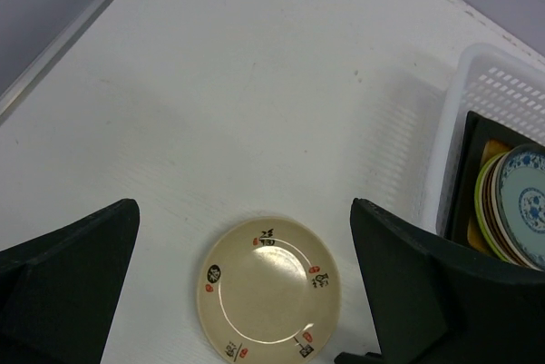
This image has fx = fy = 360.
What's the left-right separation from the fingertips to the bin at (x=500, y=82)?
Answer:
29.2 centimeters right
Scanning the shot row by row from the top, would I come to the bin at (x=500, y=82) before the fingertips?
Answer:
yes
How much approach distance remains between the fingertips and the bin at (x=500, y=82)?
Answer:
25.7 centimeters
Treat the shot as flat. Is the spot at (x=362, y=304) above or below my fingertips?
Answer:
below
